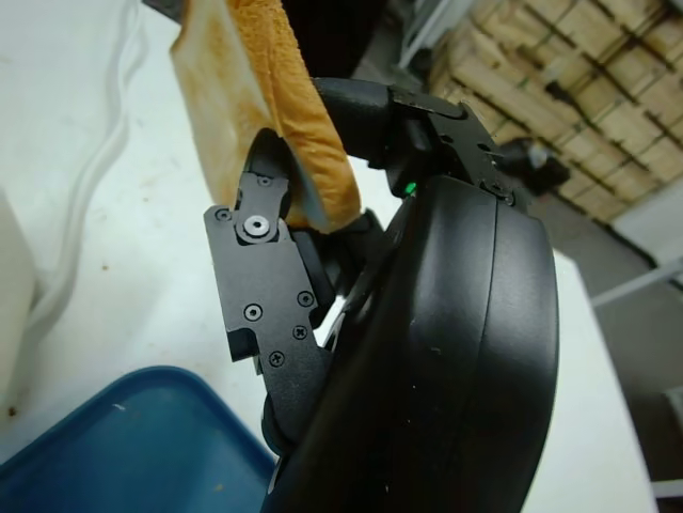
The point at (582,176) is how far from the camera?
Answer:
3.306 m
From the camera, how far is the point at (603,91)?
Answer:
2.884 m
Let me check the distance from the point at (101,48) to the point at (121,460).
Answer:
0.368 m
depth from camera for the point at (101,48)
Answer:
0.317 m
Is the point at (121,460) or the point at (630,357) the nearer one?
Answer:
the point at (121,460)
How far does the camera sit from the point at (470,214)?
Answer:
0.073 m
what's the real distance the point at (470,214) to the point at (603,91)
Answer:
4.003 m
